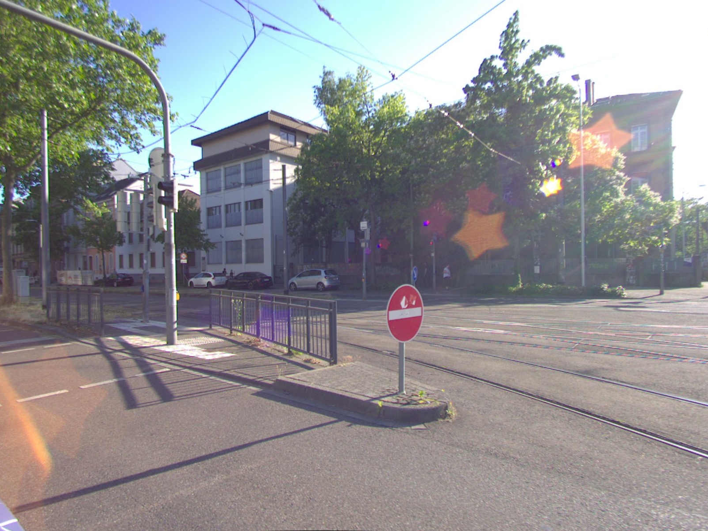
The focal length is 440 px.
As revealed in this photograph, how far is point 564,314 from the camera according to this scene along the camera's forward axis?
13.6 m

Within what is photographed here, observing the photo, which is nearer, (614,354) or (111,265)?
(614,354)

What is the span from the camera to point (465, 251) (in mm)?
29554

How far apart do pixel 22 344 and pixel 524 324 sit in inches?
455

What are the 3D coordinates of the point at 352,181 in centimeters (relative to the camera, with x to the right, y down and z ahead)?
(-15, -540, 2931)

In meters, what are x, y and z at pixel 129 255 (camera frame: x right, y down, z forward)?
(-29.66, -1.23, 56.44)

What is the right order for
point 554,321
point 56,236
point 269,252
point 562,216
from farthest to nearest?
point 56,236, point 269,252, point 562,216, point 554,321

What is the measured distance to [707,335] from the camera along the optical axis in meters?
9.46

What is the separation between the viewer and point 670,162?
35121 millimetres

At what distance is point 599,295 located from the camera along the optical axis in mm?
21685

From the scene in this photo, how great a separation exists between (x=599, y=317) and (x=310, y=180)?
18060 millimetres

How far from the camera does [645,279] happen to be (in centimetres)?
2874

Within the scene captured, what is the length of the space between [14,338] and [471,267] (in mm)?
25472

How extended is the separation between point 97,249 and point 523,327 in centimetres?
5653

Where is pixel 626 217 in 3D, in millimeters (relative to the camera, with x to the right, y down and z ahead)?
(15926, -2782, 27176)

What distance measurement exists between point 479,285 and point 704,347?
16699 millimetres

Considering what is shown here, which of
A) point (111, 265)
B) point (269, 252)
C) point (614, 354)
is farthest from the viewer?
point (111, 265)

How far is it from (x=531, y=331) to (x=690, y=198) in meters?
72.7

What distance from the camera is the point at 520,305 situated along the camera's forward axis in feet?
54.7

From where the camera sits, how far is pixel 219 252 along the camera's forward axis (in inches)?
1785

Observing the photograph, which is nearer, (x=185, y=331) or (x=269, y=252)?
(x=185, y=331)

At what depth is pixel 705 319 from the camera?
11951mm

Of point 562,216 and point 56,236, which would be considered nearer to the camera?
point 562,216
